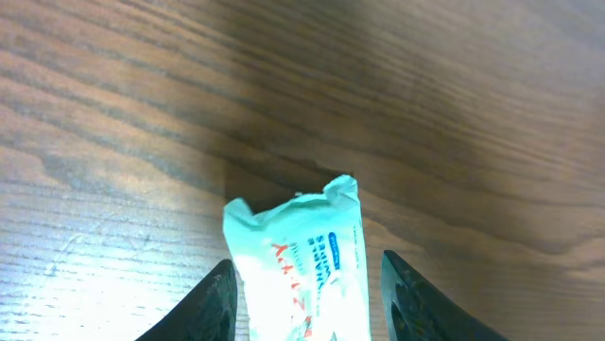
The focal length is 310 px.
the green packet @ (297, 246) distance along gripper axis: 4cm
